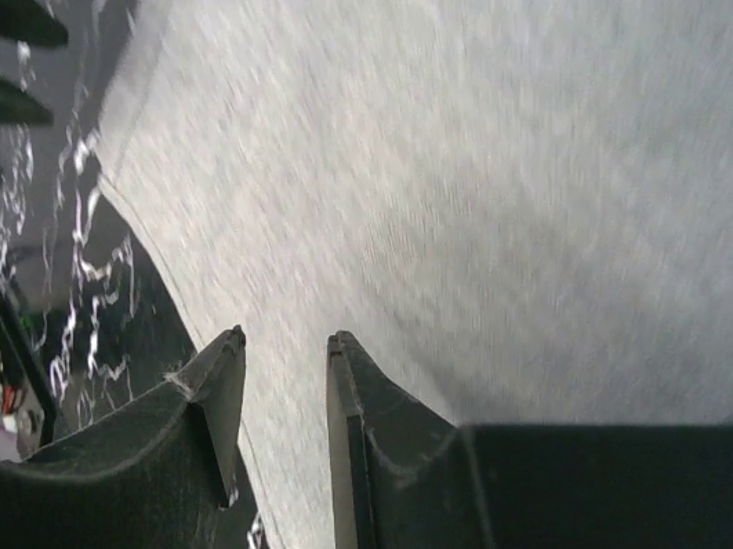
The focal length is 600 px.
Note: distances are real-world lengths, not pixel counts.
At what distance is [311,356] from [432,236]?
0.220ft

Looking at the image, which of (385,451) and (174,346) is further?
(174,346)

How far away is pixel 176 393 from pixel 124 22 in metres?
0.24

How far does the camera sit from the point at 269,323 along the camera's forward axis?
0.22m

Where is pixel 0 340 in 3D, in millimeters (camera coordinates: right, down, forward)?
(-301, 54, 464)

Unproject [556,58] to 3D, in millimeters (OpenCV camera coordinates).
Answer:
(43, -50, 141)

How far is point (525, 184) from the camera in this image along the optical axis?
15.0cm

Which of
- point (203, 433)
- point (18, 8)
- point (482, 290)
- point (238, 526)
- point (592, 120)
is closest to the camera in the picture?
point (203, 433)

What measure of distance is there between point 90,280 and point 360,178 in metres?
0.23

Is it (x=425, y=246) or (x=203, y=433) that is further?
(x=425, y=246)

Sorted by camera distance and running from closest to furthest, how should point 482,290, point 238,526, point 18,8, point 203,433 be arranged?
point 203,433 → point 482,290 → point 18,8 → point 238,526

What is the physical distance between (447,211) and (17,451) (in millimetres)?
509

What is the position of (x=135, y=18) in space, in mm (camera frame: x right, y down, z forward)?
(-106, -118, 265)

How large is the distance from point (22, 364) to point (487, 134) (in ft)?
1.42

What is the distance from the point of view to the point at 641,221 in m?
0.13

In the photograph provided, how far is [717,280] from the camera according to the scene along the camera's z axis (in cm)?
12.6

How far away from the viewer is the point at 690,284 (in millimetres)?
129

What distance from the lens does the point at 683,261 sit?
0.13m

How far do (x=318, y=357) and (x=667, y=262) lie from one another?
114mm

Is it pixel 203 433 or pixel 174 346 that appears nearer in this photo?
pixel 203 433

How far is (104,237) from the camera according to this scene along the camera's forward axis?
320 mm

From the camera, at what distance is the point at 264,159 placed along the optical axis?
215mm

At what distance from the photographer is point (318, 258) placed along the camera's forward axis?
0.661ft
